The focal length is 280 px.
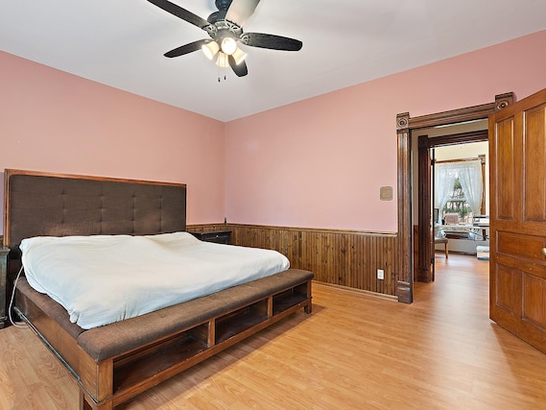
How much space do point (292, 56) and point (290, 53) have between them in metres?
0.07

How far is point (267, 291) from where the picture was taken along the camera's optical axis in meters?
2.51

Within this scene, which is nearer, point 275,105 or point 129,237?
point 129,237

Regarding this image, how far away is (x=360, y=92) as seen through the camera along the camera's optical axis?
3843 mm

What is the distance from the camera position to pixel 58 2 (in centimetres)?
229

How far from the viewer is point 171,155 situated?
4.57 m

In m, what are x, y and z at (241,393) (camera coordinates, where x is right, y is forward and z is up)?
(-0.20, 1.79, -1.19)

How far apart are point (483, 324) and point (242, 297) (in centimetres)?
245

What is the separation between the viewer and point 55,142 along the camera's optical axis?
3.37 m

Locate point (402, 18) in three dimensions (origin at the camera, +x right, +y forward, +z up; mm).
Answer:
(1145, 2532, 1648)

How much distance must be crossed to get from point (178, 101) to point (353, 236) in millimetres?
3318

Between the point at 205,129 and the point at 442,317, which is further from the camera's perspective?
the point at 205,129

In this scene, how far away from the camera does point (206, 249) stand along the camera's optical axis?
339cm

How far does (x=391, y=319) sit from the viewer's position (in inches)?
117

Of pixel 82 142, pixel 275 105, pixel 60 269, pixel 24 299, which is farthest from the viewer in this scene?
pixel 275 105

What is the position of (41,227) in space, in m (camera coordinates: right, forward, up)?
(-2.55, 3.11, -0.24)

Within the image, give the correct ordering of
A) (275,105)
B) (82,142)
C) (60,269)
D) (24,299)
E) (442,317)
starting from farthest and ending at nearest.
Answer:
(275,105), (82,142), (442,317), (24,299), (60,269)

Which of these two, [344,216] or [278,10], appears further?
[344,216]

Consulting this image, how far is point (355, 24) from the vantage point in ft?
8.55

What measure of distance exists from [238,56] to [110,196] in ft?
8.11

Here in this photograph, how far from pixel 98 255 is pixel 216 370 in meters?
1.52

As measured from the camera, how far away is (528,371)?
204 cm

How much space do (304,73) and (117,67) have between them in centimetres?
224
